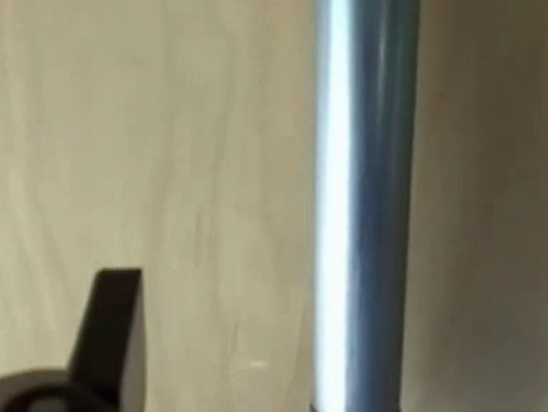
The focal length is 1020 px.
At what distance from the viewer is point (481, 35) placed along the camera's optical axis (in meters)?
0.22

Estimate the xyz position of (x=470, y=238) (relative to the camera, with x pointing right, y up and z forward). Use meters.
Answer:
(0.043, -0.007, 0.228)

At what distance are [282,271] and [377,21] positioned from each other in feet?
0.21

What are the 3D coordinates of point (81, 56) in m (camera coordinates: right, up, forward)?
(-0.043, 0.034, 0.227)

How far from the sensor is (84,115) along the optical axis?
0.23 m

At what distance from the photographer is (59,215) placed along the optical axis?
236mm

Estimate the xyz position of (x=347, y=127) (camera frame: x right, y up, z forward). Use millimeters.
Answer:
(14, 15, 200)

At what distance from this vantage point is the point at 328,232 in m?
0.20

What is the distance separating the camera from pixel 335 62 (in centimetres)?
19.9

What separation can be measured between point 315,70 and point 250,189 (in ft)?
0.12

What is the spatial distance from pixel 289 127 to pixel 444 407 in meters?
0.07

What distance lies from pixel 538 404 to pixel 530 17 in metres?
0.09

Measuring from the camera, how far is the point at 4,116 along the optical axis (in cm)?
23.2

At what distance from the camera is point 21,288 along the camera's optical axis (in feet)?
0.79

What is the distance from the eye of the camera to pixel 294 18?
8.73 inches

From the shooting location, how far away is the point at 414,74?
0.665 feet

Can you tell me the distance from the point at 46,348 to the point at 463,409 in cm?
9.8

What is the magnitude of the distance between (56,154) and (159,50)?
3.4cm
